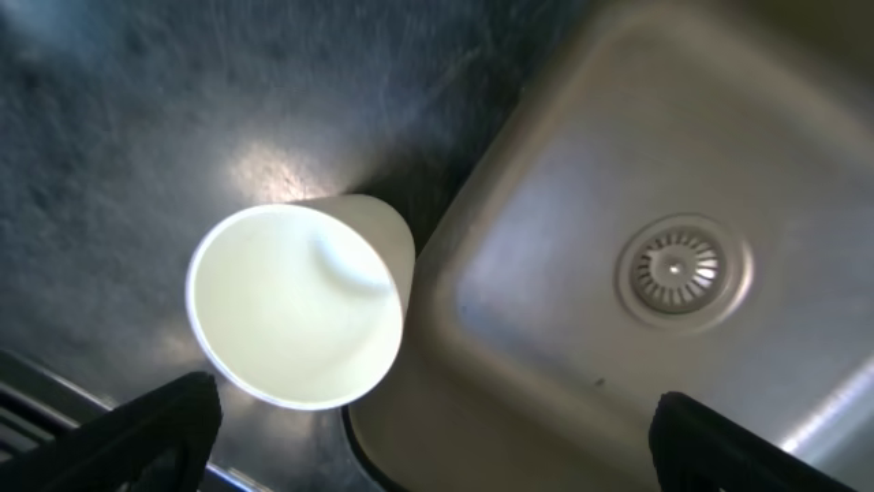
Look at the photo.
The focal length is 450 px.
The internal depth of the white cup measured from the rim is 0.083 m.
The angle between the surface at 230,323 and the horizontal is 77°.
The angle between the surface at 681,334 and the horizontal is 4°.
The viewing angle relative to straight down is 16°.
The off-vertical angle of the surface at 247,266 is 3°.
